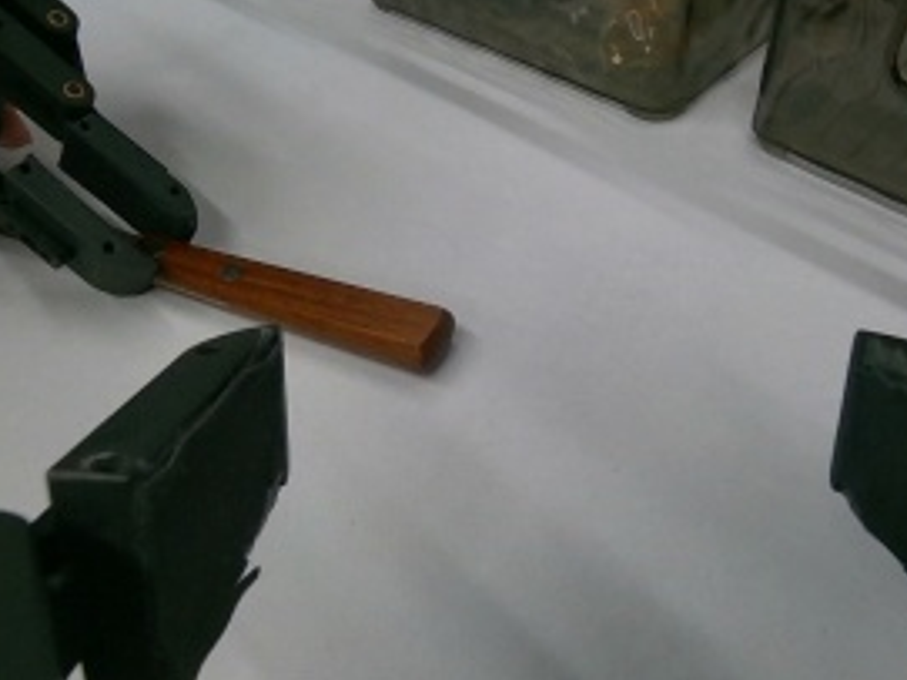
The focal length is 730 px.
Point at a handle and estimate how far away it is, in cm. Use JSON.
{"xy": [396, 329], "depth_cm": 17.0}
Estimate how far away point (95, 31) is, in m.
0.32
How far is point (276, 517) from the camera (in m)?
0.15
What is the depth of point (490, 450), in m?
0.16
